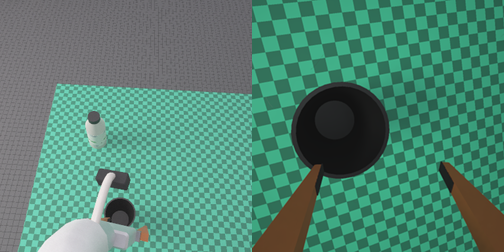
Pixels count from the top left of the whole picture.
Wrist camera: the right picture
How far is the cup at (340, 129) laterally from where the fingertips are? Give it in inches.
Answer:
1.5 in left.
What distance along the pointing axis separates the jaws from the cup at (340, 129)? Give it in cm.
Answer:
8.7 cm.
